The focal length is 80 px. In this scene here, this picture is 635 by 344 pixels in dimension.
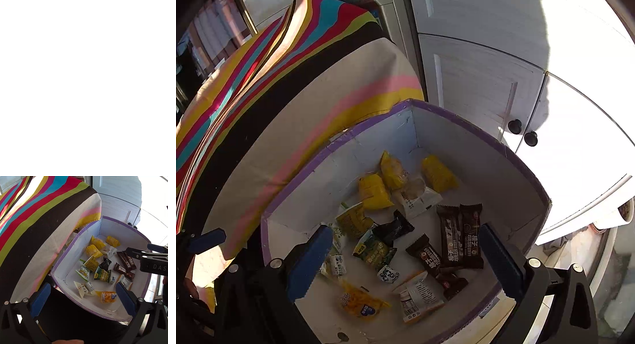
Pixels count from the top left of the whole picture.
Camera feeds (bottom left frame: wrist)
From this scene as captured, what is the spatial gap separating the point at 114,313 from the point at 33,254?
29.2 centimetres

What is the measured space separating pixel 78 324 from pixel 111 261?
0.262m

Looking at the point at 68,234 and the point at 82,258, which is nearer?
the point at 68,234

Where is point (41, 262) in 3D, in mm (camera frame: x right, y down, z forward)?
(-85, 5, 141)

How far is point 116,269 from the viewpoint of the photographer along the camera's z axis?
29.4 cm

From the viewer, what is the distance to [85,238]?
287 millimetres

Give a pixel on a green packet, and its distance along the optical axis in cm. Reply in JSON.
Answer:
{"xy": [103, 276], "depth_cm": 28.0}

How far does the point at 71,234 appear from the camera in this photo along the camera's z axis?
0.815 ft

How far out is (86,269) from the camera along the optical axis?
10.93 inches

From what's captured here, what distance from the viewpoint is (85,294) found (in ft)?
0.825

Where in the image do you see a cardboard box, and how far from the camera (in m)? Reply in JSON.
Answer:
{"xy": [122, 224], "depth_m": 0.275}

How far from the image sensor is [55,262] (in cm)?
20.8

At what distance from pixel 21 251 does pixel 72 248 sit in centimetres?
15.5

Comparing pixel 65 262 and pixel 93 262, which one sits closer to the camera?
pixel 65 262

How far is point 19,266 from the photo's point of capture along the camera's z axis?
0.096 meters

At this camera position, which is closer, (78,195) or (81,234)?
(78,195)

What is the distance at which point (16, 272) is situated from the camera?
9.3 cm

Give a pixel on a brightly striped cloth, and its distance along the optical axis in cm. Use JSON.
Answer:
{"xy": [32, 227], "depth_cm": 10.5}

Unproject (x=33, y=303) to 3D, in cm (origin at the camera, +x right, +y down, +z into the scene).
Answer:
(-5.1, 4.4, 6.0)

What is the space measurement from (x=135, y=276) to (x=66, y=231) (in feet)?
0.982

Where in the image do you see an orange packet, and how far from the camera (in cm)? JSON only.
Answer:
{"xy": [107, 297], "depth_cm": 22.8}
